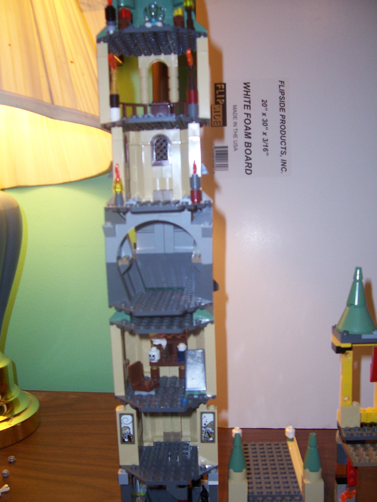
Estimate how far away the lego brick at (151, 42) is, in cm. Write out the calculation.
Endpoints: (97, 38), (201, 35)
Actual size ≈ 7.8 cm
Size in pixels = √((201 - 97)² + (38 - 35)²) = 104 px
Focal length ≈ 490 px
Distance = focal length × actual size / size in pixels = 490 × 7.8 / 104 = 36.8 cm
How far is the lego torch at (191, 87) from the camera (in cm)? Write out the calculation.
Endpoints: (190, 48), (192, 117)
Actual size ≈ 5.0 cm
Size in pixels = √((192 - 190)² + (117 - 48)²) = 69 px
Distance = focal length × actual size / size in pixels = 490 × 5.0 / 69 = 35.5 cm
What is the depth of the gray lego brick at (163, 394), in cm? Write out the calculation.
Endpoints: (117, 396), (214, 396)
Actual size ≈ 7.9 cm
Size in pixels = 214 - 117 = 97 px
Distance = focal length × actual size / size in pixels = 490 × 7.9 / 97 = 39.9 cm
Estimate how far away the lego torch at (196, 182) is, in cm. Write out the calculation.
Endpoints: (194, 161), (196, 203)
Actual size ≈ 3.1 cm
Size in pixels = √((196 - 194)² + (203 - 161)²) = 42 px
Distance = focal length × actual size / size in pixels = 490 × 3.1 / 42 = 36.2 cm
